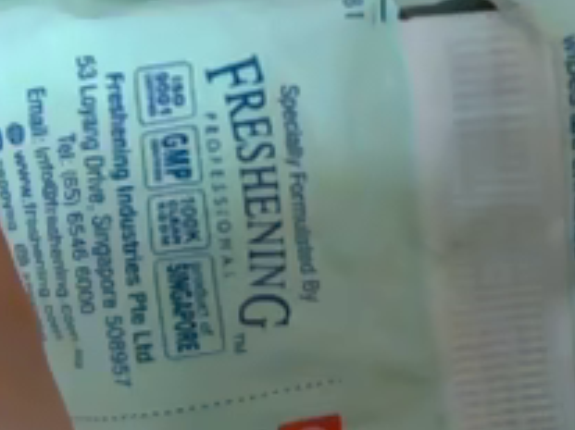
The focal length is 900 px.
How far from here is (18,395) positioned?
0.107 meters

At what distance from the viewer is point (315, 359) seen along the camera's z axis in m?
0.071

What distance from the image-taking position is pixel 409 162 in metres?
0.071

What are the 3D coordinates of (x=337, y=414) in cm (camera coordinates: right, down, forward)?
(0.4, 1.6, 7.1)

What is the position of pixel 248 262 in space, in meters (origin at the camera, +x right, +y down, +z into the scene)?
(-0.003, 0.004, 0.071)

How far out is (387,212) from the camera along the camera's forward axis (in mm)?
71

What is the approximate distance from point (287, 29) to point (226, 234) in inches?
0.65

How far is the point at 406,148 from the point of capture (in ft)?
0.232

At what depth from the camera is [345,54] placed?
2.80 inches

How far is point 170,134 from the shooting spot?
0.235ft

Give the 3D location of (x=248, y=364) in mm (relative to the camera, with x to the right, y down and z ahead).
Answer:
(-3, 12, 71)

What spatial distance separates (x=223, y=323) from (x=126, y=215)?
0.43 inches

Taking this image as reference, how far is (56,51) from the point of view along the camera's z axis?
0.244 feet

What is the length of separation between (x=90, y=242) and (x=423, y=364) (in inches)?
1.08

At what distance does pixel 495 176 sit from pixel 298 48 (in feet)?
0.059

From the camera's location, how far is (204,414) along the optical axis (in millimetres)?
71

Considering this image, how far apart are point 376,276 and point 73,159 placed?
0.025 meters
